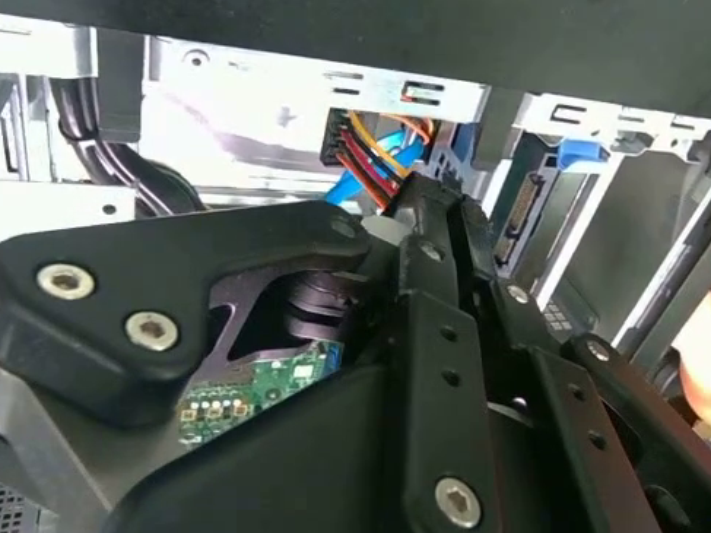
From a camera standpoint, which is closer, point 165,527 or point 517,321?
point 165,527

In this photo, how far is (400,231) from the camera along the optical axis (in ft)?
0.423

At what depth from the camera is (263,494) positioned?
0.063 metres

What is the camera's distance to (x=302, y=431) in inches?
2.84

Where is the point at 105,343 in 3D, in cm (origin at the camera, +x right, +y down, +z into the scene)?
(-2.8, 0.9, 6.8)

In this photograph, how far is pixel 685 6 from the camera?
0.144 meters

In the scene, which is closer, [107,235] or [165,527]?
[165,527]

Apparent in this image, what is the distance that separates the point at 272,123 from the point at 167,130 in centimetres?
5.5

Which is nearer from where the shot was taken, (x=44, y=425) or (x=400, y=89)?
(x=44, y=425)

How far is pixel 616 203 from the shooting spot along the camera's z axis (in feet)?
0.874

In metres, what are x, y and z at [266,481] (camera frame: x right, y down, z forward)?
(-0.010, 0.023, 0.065)

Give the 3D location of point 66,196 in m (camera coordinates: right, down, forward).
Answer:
(-0.071, -0.017, 0.147)

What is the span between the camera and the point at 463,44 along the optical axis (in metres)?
0.137

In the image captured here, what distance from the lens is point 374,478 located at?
70 mm

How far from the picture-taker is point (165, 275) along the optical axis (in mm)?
81

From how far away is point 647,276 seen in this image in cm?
23.2

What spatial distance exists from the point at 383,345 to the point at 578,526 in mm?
38

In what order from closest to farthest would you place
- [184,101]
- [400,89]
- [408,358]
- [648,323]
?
[408,358]
[400,89]
[648,323]
[184,101]

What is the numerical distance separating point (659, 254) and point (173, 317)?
0.212 metres

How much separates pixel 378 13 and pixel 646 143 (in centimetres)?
11.6

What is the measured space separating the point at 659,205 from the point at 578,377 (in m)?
0.166

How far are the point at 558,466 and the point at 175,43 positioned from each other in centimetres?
11.0

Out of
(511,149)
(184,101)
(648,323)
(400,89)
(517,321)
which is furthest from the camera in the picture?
(184,101)
